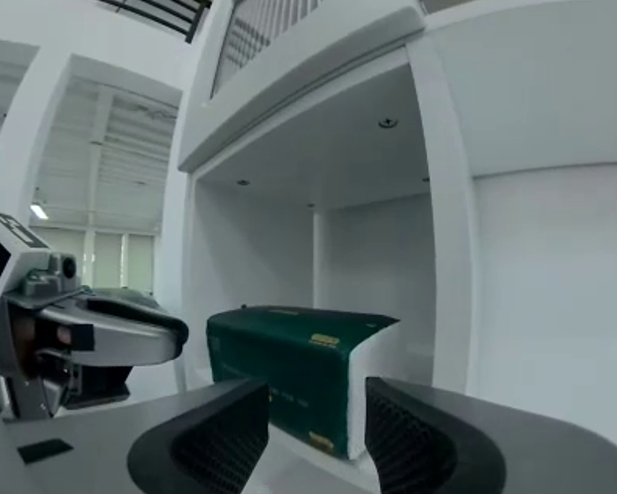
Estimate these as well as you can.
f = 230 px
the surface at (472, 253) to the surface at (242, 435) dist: 0.121 m
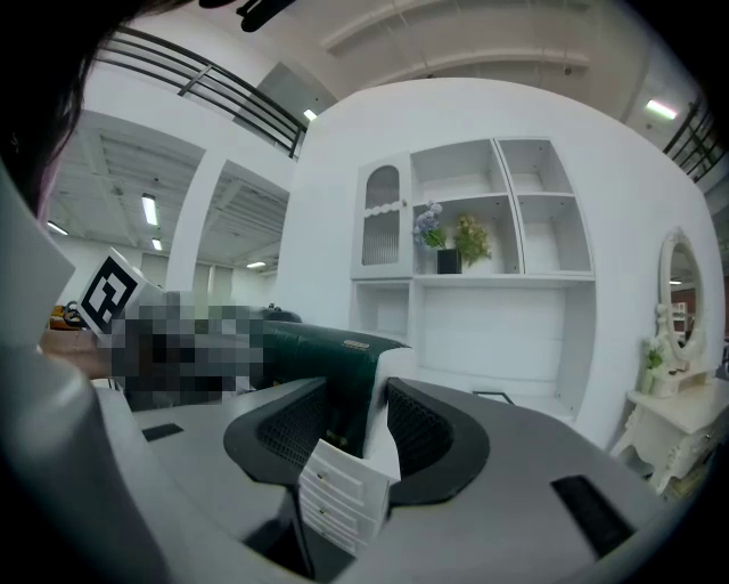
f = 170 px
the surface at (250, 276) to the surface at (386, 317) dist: 6.004 m
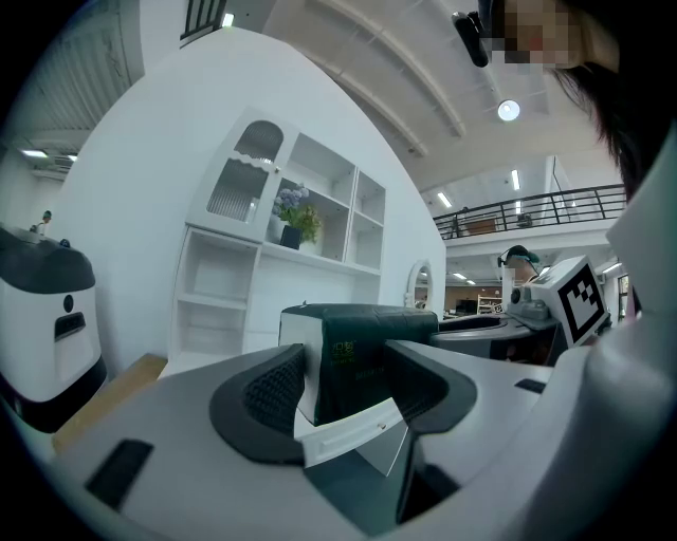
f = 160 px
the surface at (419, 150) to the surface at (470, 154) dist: 1.741 m
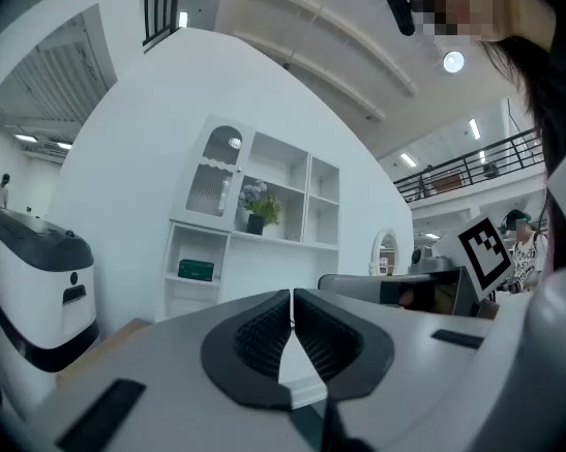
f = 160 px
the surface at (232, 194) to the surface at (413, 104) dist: 6.642 m
